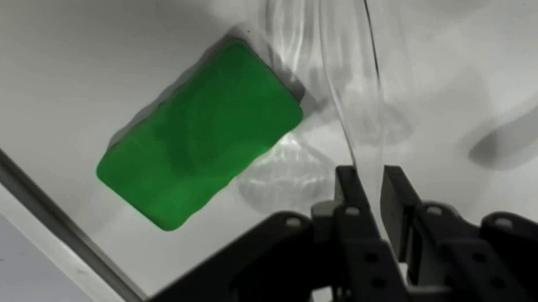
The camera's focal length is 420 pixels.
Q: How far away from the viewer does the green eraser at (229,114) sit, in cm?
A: 22.0 cm
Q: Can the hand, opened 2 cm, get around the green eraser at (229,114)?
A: No
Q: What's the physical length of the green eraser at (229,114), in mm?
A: 107 mm
